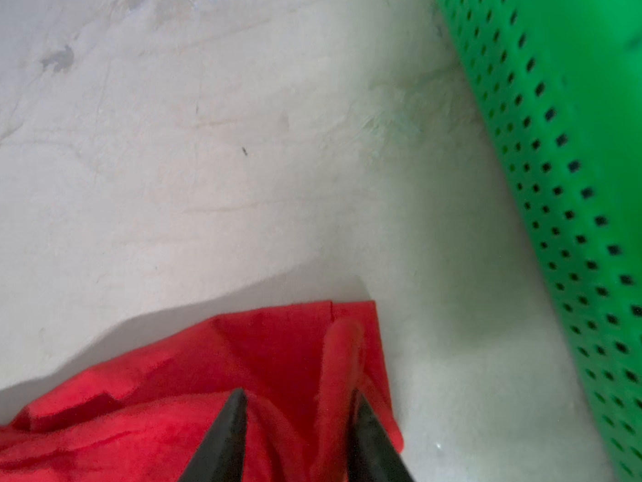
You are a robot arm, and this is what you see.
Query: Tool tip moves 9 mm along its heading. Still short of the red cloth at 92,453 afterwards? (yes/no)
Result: Yes
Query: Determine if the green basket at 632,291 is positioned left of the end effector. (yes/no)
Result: No
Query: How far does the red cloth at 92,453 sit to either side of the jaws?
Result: Left: 8.8 cm
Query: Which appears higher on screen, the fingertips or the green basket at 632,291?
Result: The green basket at 632,291
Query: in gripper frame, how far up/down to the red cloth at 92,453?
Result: Down: 5.0 cm
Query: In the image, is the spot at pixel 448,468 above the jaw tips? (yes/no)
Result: No
